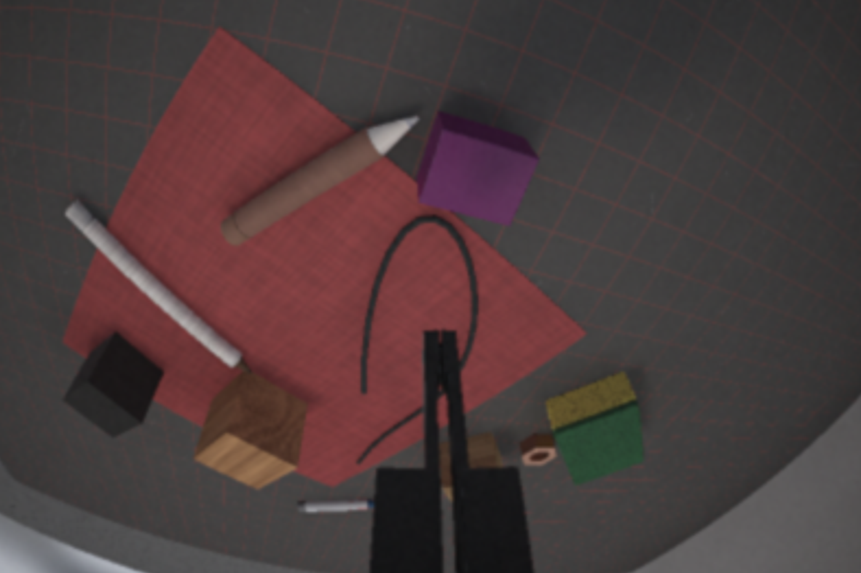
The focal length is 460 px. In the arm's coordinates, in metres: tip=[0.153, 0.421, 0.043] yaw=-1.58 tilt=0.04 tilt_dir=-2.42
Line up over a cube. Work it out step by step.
Cube: at (114, 386)
Going straight down, the gripper lands at: (424, 199)
Error right in the image ≈ -0.188 m
Error up in the image ≈ -0.106 m
Image right, in the arm's axes = (cos(yaw), sin(yaw)) = (cos(-1.58), sin(-1.58)) = (-0.009, -1.000)
Image up, in the arm's axes = (-sin(yaw), cos(yaw)) = (1.000, -0.009)
Move = error right × image right + error up × image up = -0.188 × (-0.009, -1.000) + (-0.106) × (1.000, -0.009) = (-0.104, 0.189) m
New position = tip + move = (0.153, 0.421) + (-0.104, 0.189) = (0.049, 0.610) m
Distance to move = √((-0.104)² + 0.189²) = 0.216 m
Lined up to begin with (within 0.02 m)? 0.216 ≥ 0.02, so no
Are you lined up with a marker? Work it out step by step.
Marker: at (313, 180)
Going straight down, the gripper lands at: (424, 199)
Error right in the image ≈ -0.047 m
Error up in the image ≈ 0.017 m
Image right, in the arm's axes = (cos(yaw), sin(yaw)) = (cos(-1.58), sin(-1.58)) = (-0.009, -1.000)
Image up, in the arm's axes = (-sin(yaw), cos(yaw)) = (1.000, -0.009)
Move = error right × image right + error up × image up = -0.047 × (-0.009, -1.000) + 0.017 × (1.000, -0.009) = (0.017, 0.047) m
New position = tip + move = (0.153, 0.421) + (0.017, 0.047) = (0.170, 0.468) m
Distance to move = √(0.017² + 0.047²) = 0.050 m
Lined up (within 0.02 m)? 0.050 ≥ 0.02, so no
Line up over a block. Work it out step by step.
Block: at (475, 169)
Going straight down, the gripper lands at: (424, 199)
Error right in the image ≈ 0.018 m
Error up in the image ≈ 0.027 m
Image right, in the arm's axes = (cos(yaw), sin(yaw)) = (cos(-1.58), sin(-1.58)) = (-0.009, -1.000)
Image up, in the arm's axes = (-sin(yaw), cos(yaw)) = (1.000, -0.009)
Move = error right × image right + error up × image up = 0.018 × (-0.009, -1.000) + 0.027 × (1.000, -0.009) = (0.027, -0.018) m
New position = tip + move = (0.153, 0.421) + (0.027, -0.018) = (0.180, 0.403) m
Distance to move = √(0.027² + (-0.018)²) = 0.032 m
Lined up to begin with (within 0.02 m)? 0.032 ≥ 0.02, so no
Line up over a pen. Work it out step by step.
Pen: at (154, 285)
Going straight down, the gripper lands at: (424, 199)
Error right in the image ≈ -0.147 m
Error up in the image ≈ -0.046 m
Image right, in the arm's axes = (cos(yaw), sin(yaw)) = (cos(-1.58), sin(-1.58)) = (-0.009, -1.000)
Image up, in the arm's axes = (-sin(yaw), cos(yaw)) = (1.000, -0.009)
Move = error right × image right + error up × image up = -0.147 × (-0.009, -1.000) + (-0.046) × (1.000, -0.009) = (-0.045, 0.147) m
New position = tip + move = (0.153, 0.421) + (-0.045, 0.147) = (0.108, 0.568) m
Distance to move = √((-0.045)² + 0.147²) = 0.154 m
Lined up to begin with (within 0.02 m)? 0.154 ≥ 0.02, so no
